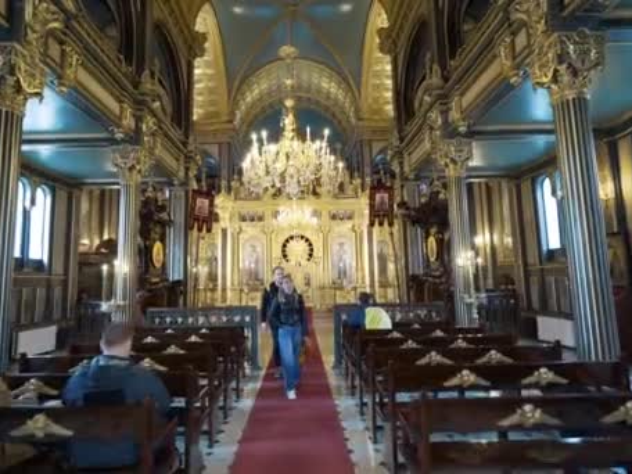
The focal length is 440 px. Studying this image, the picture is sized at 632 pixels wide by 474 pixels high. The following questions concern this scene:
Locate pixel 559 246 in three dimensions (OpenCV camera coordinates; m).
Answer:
(6.37, 0.24, 11.71)

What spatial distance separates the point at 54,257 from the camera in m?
12.4

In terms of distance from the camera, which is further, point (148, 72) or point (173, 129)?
point (173, 129)

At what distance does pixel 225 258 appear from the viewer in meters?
22.6

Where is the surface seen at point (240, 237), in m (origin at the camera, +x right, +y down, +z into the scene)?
(-4.05, 0.04, 23.11)

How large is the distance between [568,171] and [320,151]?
8.38 metres

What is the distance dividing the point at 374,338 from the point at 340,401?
109 cm

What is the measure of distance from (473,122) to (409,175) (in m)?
4.42

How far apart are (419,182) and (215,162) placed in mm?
13155

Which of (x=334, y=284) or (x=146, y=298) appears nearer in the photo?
(x=146, y=298)

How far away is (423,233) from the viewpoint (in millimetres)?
13979

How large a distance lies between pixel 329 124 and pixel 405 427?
87.9 feet

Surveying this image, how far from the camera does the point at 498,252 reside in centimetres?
1415

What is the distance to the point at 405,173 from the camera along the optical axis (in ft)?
43.2

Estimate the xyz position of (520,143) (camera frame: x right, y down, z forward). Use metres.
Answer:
(4.65, -2.13, 10.13)

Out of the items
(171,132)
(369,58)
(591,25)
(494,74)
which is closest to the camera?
(591,25)

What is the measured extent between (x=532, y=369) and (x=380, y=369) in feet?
4.62

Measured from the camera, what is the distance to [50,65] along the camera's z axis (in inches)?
238

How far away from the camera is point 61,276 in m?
12.6

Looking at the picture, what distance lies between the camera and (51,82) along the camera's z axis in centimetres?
634

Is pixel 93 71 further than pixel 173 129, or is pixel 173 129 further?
pixel 173 129

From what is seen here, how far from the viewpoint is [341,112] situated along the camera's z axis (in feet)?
86.2

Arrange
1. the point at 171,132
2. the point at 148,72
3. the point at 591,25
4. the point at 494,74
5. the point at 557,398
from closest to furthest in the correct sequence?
the point at 557,398 < the point at 591,25 < the point at 494,74 < the point at 148,72 < the point at 171,132
